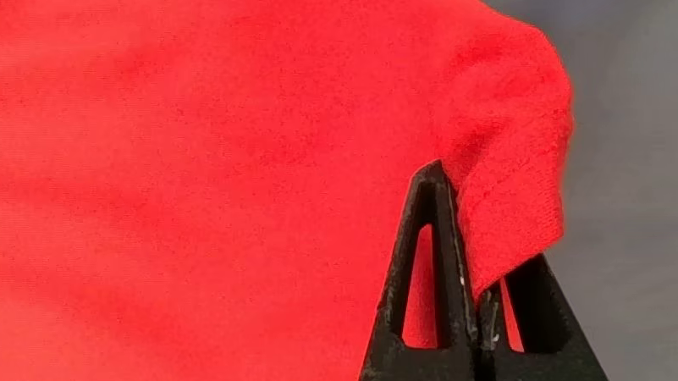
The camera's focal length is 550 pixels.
Tell me the distance from the viewpoint to the point at (14, 17). A rough figure will do.
19 cm.
Are the camera and the point at (33, 330) separated by more than 30 cm?
No.
From this vantage point, how far off is the point at (399, 21)? A rough figure will do.
15 cm.
what depth is the point at (658, 102) at
A rough figure will do.
16 cm.
What depth would a depth sensor at the camera report for the point at (10, 314)? A rough figure will do.
20 cm.
Has the point at (129, 171) got more than 30 cm of space between it and the camera?
No.
